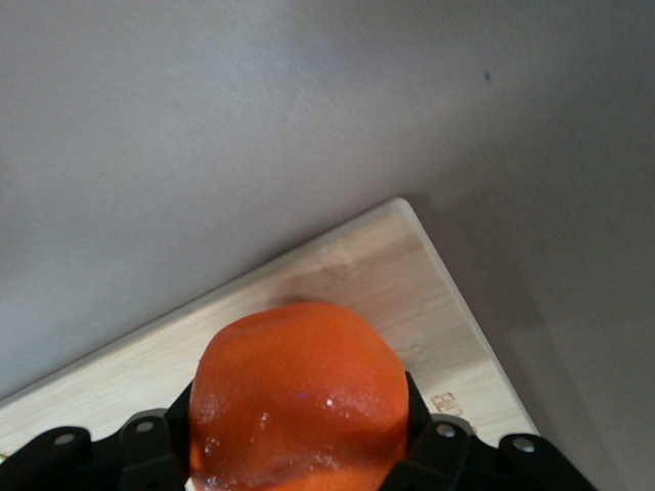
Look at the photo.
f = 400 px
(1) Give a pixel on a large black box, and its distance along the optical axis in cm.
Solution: This image doesn't seem to have a large black box in it.
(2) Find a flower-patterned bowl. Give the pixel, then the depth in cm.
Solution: I don't see any flower-patterned bowl in this image.
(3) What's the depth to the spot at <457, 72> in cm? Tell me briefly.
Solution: 12.7 cm from the camera.
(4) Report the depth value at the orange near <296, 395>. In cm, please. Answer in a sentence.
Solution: I'd say 11.5 cm.
